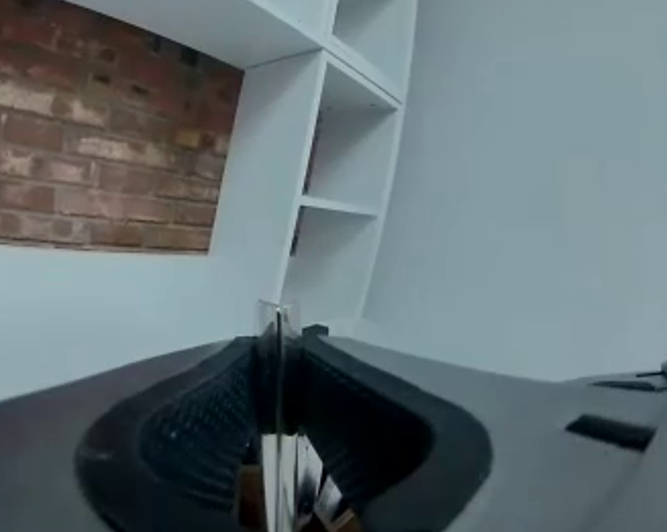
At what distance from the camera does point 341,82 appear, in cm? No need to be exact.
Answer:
52 centimetres.
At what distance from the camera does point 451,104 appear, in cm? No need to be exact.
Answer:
66 centimetres.
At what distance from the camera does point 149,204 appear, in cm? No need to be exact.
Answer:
57 centimetres.
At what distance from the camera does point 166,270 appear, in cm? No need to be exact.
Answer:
56 centimetres.
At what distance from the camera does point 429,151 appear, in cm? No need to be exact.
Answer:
69 centimetres.
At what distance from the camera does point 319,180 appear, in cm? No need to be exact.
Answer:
78 centimetres.
